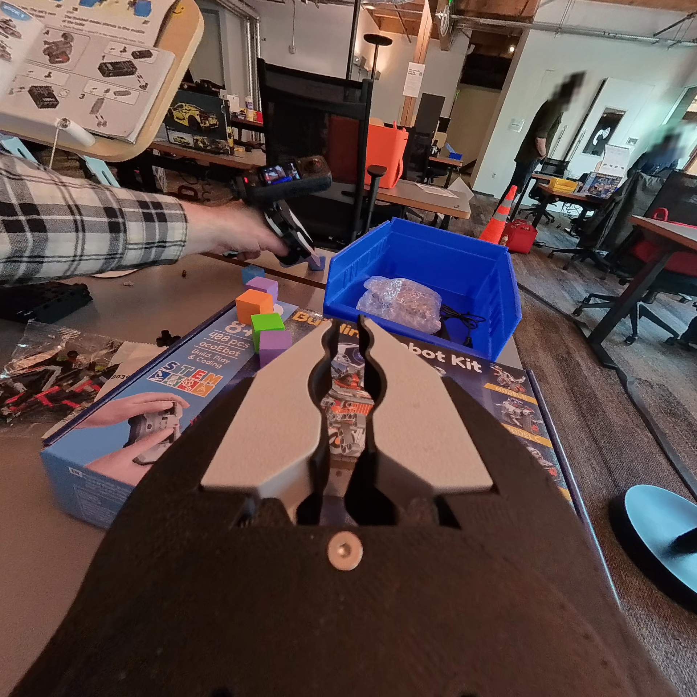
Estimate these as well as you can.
The 3D distance between the spot at (183, 396) and the spot at (240, 324) comes to 99 mm.
Between the spot at (473, 306) and the spot at (586, 225), the greater distance from the camera belongs to the spot at (586, 225).
Going straight from the spot at (586, 225) to the spot at (337, 120) covers 3131 mm.
The camera depth at the spot at (183, 396) is 207 mm.
The camera sees the spot at (623, 225) at a depth of 2885 mm.
Straight-line distance, the spot at (623, 225) to the spot at (342, 101): 3270 mm.
